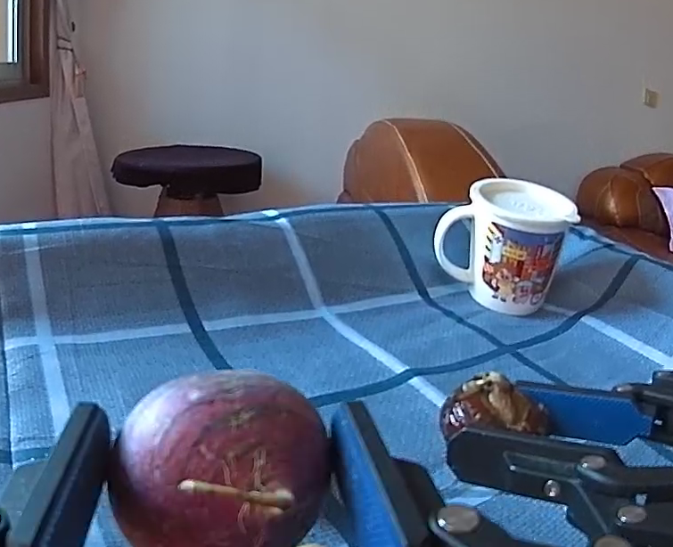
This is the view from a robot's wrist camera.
How far is the dark red round fruit near (x=221, y=492) from where the picture was taken? Answer: approximately 0.09 m
How far does the surface at (x=74, y=204) lie from the point of view of this shot? Answer: approximately 2.22 m
Which of these is closer to the viewer: the surface at (x=102, y=329) or the surface at (x=508, y=468)? Answer: the surface at (x=508, y=468)
Could you estimate how far the surface at (x=517, y=91) is from the camera? Answer: approximately 2.45 m
What's the distance from my viewpoint to the surface at (x=526, y=95)? Answer: approximately 2.46 m
